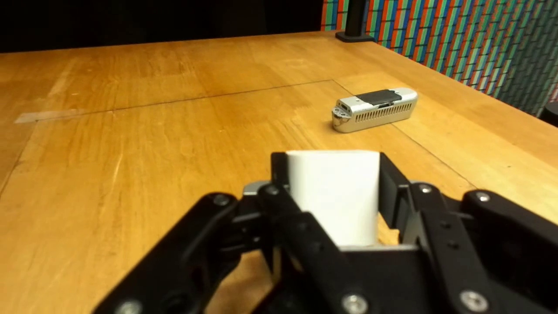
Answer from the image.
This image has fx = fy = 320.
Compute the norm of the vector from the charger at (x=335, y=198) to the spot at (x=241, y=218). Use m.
0.044
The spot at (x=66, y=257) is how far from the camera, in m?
0.175
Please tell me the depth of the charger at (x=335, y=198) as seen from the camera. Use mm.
137
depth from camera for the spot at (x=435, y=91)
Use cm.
37.4
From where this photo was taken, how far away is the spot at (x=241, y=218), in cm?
11.6
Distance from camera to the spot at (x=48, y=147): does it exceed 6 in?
yep
